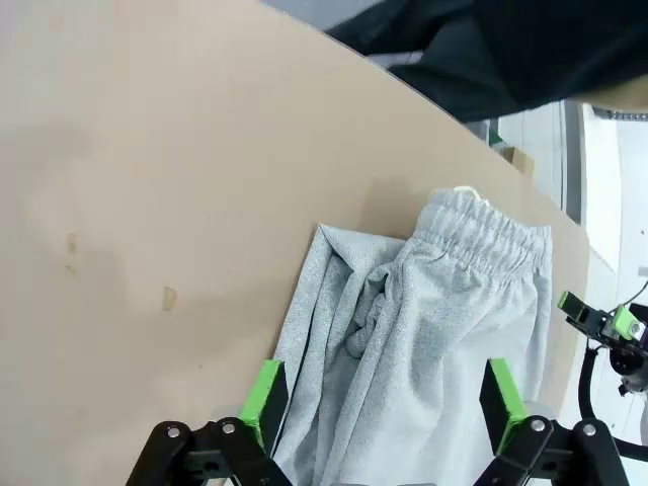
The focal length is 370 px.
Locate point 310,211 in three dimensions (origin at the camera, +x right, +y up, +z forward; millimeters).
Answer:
(-8, 23, 232)

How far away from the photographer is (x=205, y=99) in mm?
186

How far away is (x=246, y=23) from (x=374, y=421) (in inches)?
10.02

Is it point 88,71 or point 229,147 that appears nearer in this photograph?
point 88,71

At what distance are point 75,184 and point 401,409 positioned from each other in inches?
8.70

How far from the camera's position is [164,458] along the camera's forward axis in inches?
3.08

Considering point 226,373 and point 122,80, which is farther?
point 226,373

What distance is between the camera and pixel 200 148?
0.616ft

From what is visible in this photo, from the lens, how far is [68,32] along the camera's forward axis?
0.14m

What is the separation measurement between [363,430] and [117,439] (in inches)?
5.74

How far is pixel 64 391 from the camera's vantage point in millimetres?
149

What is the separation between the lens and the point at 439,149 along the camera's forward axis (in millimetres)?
307

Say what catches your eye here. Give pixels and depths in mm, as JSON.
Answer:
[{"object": "pants", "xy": [424, 334], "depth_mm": 222}]

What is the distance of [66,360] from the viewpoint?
0.494 feet

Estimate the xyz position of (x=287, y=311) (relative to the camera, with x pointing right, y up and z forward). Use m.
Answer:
(-0.022, -0.041, 0.228)

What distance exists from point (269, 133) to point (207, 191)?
0.175 ft

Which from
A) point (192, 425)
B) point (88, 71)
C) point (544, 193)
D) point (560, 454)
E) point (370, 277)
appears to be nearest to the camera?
point (560, 454)

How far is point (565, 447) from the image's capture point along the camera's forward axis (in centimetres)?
7.7
